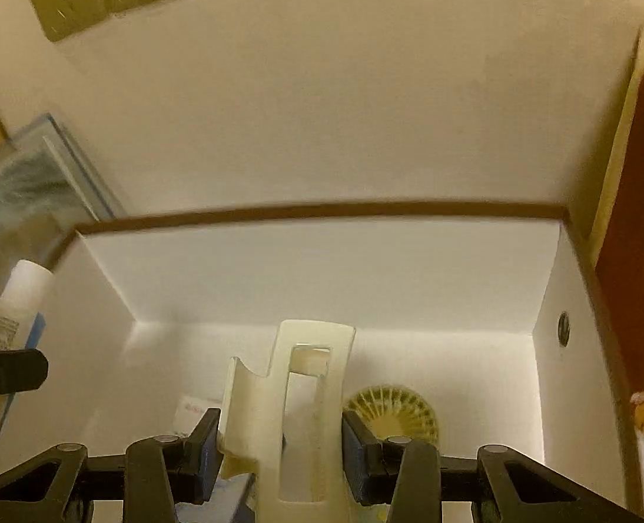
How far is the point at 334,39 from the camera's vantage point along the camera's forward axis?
0.31 metres

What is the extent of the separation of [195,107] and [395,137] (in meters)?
0.18

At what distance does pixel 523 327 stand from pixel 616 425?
0.16 metres

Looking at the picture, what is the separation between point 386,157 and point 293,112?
0.09 metres

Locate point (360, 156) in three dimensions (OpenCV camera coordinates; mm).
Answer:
(35, -93, 381)

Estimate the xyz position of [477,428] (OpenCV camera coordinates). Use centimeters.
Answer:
(10.3, 10.5, 25.7)

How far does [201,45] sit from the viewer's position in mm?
334

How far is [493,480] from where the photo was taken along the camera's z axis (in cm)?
7.2

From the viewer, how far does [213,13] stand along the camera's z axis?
0.31 metres

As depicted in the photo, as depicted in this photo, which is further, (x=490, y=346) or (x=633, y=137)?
(x=490, y=346)

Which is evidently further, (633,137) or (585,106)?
(585,106)

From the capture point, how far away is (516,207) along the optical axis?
0.23 metres

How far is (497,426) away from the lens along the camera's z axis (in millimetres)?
255

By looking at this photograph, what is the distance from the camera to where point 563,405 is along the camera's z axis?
0.712 ft

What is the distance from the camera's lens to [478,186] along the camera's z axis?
0.37m

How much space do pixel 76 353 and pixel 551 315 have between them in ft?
1.13

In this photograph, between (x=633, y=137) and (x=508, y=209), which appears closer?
(x=633, y=137)

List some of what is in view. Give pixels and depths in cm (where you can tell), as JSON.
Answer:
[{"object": "cream plastic clip", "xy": [294, 425]}, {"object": "tube", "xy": [18, 303], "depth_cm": 17.4}, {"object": "small green hand fan", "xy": [392, 415], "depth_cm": 23.9}, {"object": "box", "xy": [312, 213], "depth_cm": 26.2}]
